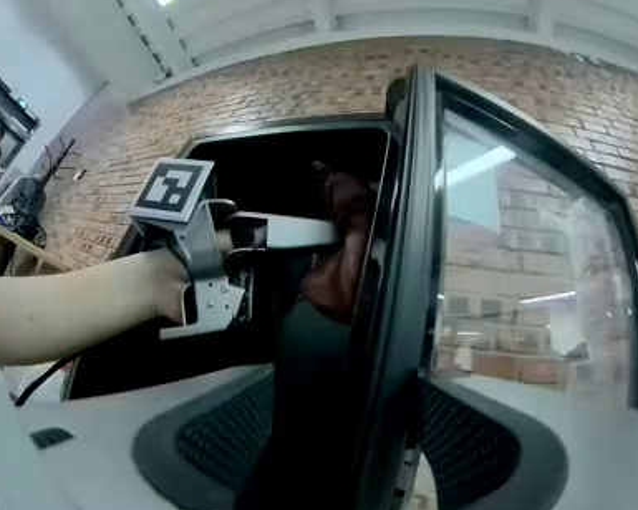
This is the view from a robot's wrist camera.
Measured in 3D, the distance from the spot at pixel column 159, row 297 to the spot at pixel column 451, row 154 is 28.3 centimeters.
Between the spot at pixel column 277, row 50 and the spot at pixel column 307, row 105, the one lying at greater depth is the spot at pixel column 277, row 50.
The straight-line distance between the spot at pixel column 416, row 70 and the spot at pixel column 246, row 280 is 25.0 centimeters.
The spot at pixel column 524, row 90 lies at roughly 70.2 centimeters from the camera.
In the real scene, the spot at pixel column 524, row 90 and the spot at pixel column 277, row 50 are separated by 154.6 centimeters, point to point.
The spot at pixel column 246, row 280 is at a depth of 21.1 centimeters.
